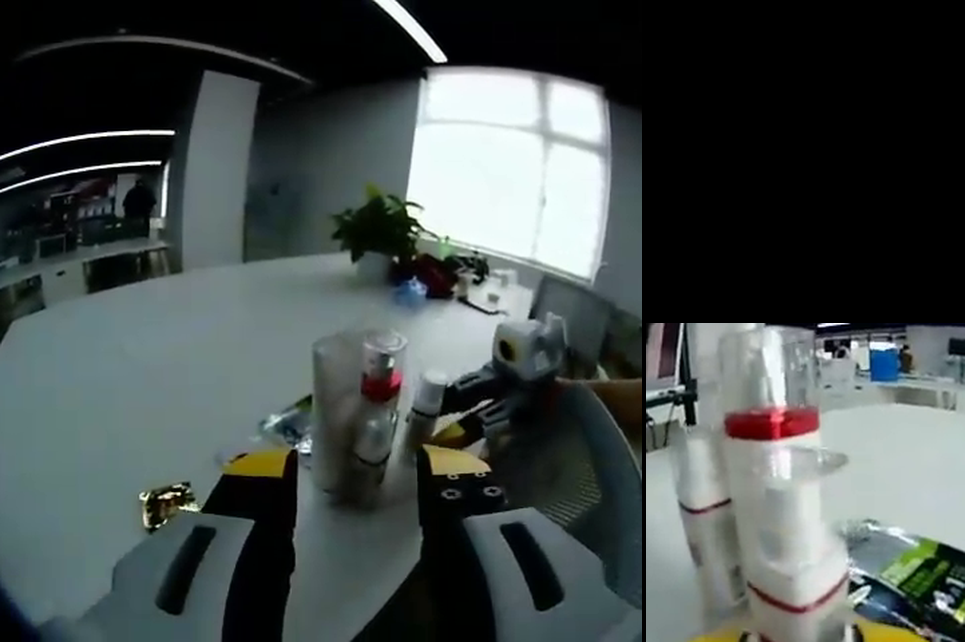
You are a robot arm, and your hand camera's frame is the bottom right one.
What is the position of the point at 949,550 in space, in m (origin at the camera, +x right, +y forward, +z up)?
(0.120, 0.232, -0.056)

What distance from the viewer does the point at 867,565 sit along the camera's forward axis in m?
0.224

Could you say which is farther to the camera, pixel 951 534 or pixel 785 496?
pixel 951 534

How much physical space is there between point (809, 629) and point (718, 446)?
0.098m

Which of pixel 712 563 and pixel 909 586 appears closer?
pixel 712 563

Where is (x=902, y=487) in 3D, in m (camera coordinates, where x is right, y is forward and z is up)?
(0.121, 0.370, -0.006)

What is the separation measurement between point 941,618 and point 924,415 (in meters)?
0.848

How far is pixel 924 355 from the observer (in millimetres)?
5031

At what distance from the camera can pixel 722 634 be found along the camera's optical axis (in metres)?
0.097

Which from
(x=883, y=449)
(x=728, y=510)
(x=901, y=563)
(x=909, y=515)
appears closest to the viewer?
(x=728, y=510)

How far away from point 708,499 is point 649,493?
30.2 centimetres

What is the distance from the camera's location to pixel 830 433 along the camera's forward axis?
0.675 metres

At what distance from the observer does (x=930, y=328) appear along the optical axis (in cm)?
482.6

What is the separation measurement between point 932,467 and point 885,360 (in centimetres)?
270.5

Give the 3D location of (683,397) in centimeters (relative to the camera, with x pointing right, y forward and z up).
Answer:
(-32.1, 74.4, 22.8)

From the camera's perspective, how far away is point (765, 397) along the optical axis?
0.128m

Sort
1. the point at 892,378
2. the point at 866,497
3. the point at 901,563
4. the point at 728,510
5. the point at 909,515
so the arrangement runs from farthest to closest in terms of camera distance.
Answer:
the point at 892,378 → the point at 866,497 → the point at 909,515 → the point at 901,563 → the point at 728,510

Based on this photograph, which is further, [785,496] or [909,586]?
[909,586]

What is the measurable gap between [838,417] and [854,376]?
2499 mm

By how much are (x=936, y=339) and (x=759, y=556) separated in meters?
5.940

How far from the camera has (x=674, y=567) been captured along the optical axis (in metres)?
0.232

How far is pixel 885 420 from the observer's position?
824 mm

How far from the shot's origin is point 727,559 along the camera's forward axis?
16.7 cm
